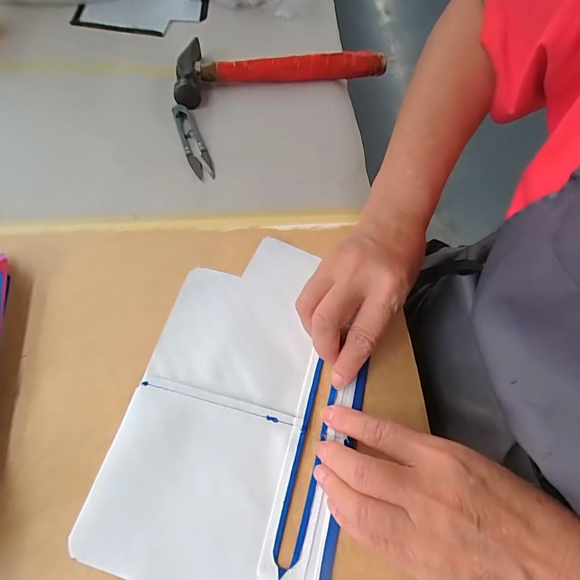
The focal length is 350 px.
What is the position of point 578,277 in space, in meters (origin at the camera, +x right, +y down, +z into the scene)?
(0.124, -0.005, 0.149)

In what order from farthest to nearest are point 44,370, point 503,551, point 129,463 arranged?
1. point 44,370
2. point 129,463
3. point 503,551

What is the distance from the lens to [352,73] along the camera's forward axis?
408 millimetres

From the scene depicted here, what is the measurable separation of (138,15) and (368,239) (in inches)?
18.34

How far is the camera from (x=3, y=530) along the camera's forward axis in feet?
0.730

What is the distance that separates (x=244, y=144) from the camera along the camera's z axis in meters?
0.366

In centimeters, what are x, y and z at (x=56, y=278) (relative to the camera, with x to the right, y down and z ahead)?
(-19.8, -0.9, 29.3)

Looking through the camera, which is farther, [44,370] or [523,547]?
[44,370]

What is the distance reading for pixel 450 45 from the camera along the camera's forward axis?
295 mm

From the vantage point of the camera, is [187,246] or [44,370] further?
[187,246]

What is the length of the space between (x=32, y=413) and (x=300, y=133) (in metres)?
0.355

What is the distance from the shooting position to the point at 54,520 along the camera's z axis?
22.7 cm

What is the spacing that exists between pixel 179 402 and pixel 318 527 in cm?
12.6

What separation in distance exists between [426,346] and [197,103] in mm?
349

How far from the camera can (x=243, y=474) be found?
24.1 centimetres

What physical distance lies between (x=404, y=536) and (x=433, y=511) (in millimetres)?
22

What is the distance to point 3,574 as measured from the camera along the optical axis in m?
0.213

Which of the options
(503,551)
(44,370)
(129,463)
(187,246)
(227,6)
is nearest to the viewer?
(503,551)

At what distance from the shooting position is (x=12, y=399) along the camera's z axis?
256mm

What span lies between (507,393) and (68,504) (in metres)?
0.284

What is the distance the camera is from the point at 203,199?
13.83 inches

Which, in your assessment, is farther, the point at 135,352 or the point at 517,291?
the point at 135,352

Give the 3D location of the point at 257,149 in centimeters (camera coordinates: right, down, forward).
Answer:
(-3.4, -14.6, 36.3)
